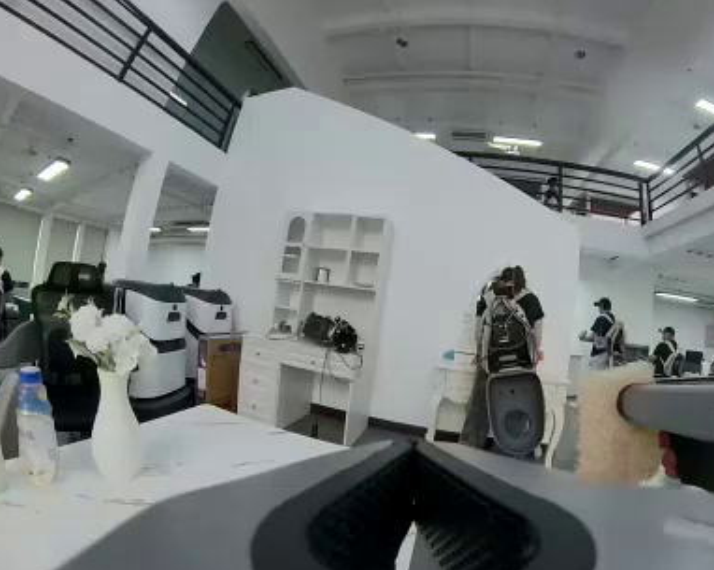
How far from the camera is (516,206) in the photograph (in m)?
2.23

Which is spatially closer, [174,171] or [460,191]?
[460,191]

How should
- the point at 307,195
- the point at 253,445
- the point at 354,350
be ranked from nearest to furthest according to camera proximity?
the point at 253,445 < the point at 354,350 < the point at 307,195

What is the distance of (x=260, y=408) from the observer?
215.5 centimetres

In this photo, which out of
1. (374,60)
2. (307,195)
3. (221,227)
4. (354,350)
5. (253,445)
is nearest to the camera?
(253,445)

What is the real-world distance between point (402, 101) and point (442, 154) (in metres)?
4.27

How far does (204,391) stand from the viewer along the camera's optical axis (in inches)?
88.42

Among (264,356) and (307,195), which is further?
(307,195)

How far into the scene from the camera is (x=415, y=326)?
2.40 meters

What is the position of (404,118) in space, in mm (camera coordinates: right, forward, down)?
(1025, 6208, -4000)

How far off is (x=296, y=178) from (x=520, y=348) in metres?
2.68

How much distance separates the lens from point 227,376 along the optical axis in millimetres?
2429

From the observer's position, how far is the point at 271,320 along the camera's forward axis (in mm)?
2611

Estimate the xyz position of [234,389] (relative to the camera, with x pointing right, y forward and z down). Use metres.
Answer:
(-1.169, 2.505, 0.958)

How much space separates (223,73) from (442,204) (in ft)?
13.05

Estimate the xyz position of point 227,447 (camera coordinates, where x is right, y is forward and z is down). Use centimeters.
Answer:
(-32.4, 60.3, 38.1)

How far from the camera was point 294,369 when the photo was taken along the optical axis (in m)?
2.32

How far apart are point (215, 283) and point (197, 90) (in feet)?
7.82

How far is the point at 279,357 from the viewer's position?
216.0cm

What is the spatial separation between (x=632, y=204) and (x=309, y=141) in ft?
14.68

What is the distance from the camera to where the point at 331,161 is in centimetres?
284.3

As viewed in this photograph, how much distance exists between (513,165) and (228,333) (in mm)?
4691
